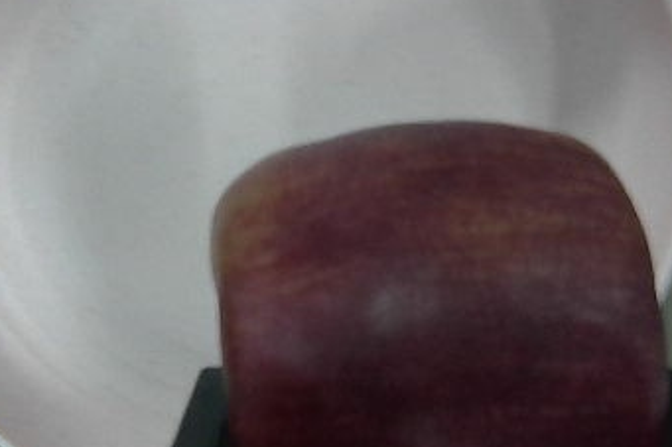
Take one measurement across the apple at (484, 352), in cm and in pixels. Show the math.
Physical size ≈ 6.1 cm
Edge pixels: (226, 378), (662, 335)
Apparent size = √((662 − 226)² + (378 − 335)²) = 438 px
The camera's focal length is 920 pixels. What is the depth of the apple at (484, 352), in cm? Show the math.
Depth = focal length × physical size ÷ apparent size = 920 × 6.1 ÷ 438 = 12.8 cm
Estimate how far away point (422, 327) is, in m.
0.123
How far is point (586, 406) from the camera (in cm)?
12.4
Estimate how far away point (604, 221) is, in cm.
13.2
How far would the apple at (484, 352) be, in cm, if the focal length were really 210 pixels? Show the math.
Depth = focal length × physical size ÷ apparent size = 210 × 6.1 ÷ 438 = 2.9 cm
